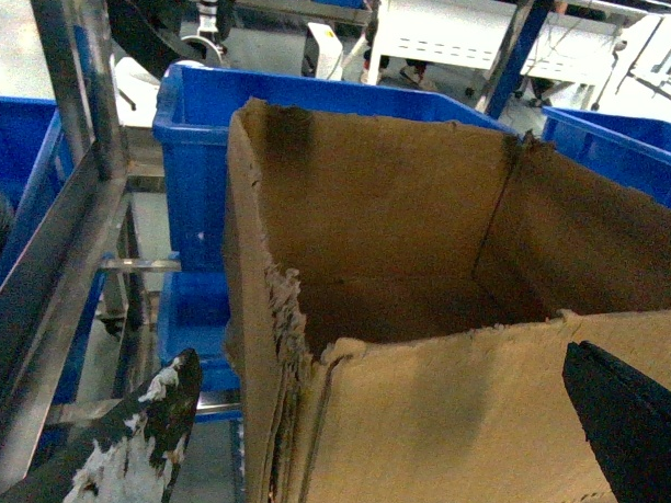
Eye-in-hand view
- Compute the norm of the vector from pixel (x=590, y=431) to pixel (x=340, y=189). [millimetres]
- 381 mm
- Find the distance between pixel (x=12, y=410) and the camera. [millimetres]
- 349 mm
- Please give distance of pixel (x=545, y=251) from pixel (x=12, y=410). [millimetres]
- 504 mm
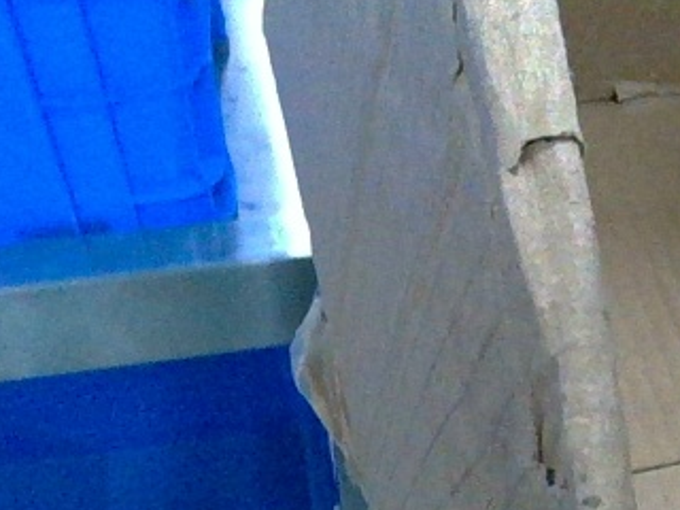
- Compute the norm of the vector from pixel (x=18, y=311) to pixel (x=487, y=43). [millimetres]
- 406 mm
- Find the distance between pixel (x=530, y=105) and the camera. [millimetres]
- 74 mm
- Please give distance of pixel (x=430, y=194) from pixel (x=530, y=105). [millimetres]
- 26 mm
